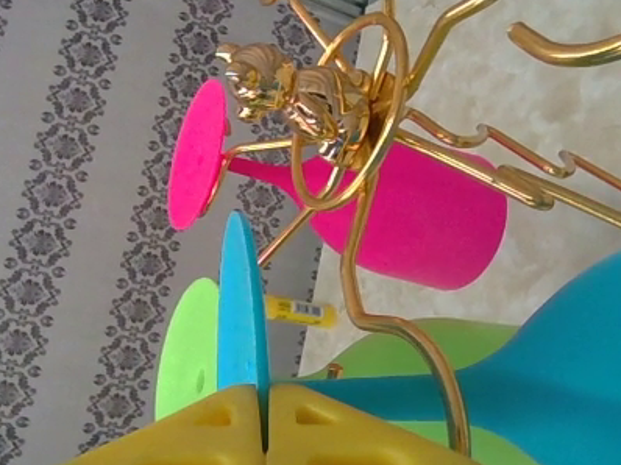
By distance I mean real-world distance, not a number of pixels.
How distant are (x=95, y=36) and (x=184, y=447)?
0.759 meters

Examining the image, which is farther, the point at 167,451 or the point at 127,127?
the point at 127,127

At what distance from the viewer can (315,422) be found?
0.082 meters

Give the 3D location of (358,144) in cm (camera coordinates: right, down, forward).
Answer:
(1.5, -2.9, 20.0)

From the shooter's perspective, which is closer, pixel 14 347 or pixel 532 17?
pixel 532 17

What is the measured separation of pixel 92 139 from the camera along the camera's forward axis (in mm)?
739

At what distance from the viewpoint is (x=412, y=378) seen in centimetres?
13.5

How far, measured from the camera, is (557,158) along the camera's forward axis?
50.0cm

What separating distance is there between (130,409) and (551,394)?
724mm

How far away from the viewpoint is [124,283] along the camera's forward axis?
30.05 inches

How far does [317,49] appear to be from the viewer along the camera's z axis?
0.881 meters

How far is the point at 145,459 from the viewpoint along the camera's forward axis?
0.071 metres

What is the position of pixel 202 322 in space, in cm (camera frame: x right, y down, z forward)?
(-4.2, 3.4, 23.5)

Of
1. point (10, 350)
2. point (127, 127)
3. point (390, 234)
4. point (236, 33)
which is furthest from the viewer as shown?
point (236, 33)

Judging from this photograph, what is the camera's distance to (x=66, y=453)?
29.01 inches

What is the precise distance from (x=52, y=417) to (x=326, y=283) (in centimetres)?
37.0

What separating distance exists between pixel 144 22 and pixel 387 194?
1.867ft
